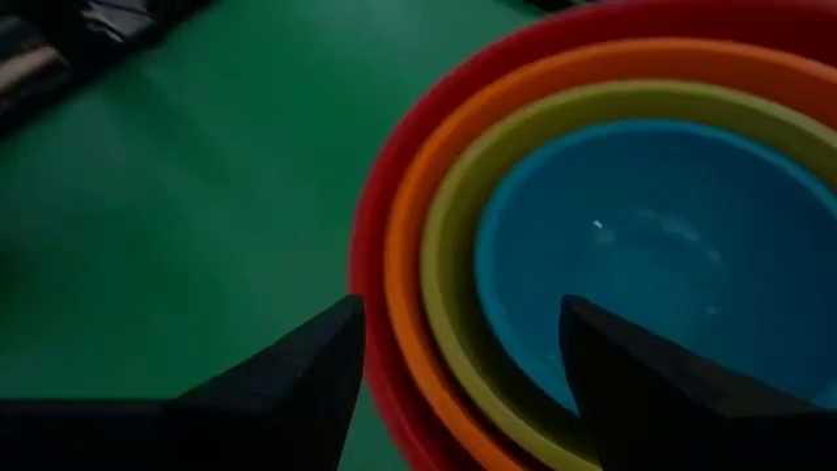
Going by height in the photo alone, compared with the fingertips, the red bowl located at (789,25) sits higher.
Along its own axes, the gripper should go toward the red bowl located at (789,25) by 15.5 centimetres right and 7.8 centimetres up.
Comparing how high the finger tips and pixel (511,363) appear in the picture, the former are higher.
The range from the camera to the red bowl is 18.9 centimetres.
